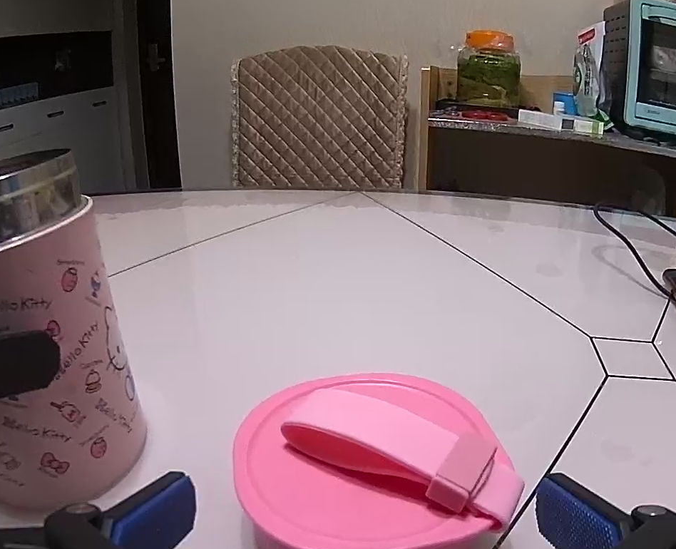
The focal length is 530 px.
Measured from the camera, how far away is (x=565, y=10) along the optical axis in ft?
3.62

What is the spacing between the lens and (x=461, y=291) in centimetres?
35.6

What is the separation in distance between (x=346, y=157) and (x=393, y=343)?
98.0 centimetres

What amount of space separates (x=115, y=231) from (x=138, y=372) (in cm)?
29.6

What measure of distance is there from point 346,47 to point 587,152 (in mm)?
644

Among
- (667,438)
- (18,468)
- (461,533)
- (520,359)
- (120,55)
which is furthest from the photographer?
(120,55)

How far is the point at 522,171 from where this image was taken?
3.952ft

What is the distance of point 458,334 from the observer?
301mm

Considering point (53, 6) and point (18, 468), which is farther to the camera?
point (53, 6)

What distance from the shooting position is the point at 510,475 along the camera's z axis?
0.14 meters

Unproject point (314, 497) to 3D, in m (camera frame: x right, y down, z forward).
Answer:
(-0.007, 0.064, 0.145)

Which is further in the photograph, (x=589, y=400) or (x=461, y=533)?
(x=589, y=400)

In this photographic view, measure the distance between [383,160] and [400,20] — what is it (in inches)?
14.83

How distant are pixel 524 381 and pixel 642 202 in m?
0.99

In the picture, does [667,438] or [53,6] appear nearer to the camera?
[667,438]

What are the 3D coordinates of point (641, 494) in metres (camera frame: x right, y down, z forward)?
(0.122, 0.085, 0.174)

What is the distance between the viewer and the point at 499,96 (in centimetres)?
109.6

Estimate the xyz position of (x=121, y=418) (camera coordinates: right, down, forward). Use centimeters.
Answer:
(-8.8, 5.5, 19.5)

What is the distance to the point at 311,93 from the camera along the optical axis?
47.29 inches

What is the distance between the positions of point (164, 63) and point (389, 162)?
227.2cm

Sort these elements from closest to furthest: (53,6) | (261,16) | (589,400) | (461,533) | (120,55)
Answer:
(461,533) < (589,400) < (261,16) < (53,6) < (120,55)

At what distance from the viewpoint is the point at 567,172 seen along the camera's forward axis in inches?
46.39

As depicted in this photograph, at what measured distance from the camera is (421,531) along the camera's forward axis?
130mm
